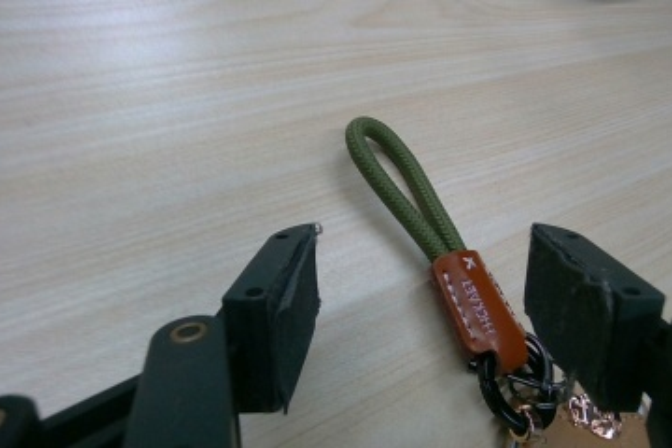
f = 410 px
Prompt: What would you say the width of the tan leather charm is, in centimetres?
Response: 1.8 cm

Prompt: Camera-to-tan leather charm range?
A. 6.8 cm
B. 12.3 cm
Response: B. 12.3 cm

Prompt: What does the tan leather charm measure lengthwise?
A. 2.5 cm
B. 4.0 cm
Response: B. 4.0 cm

